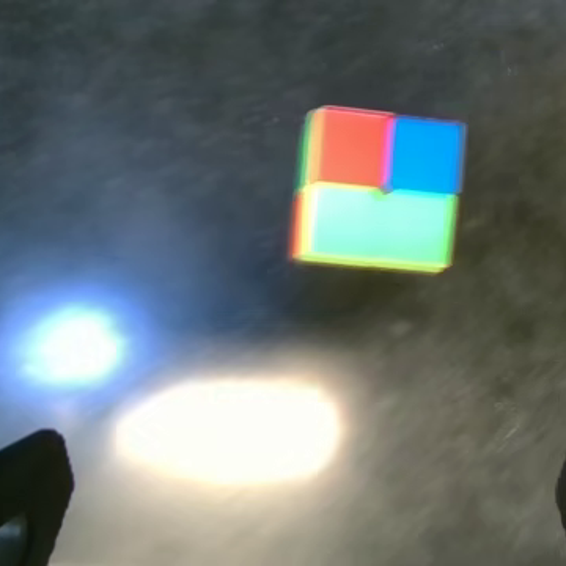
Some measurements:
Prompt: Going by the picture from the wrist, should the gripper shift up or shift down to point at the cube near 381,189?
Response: It's up.

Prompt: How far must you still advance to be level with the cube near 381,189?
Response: Something like 3.7 inches.

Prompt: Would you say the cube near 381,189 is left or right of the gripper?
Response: Looks like right.

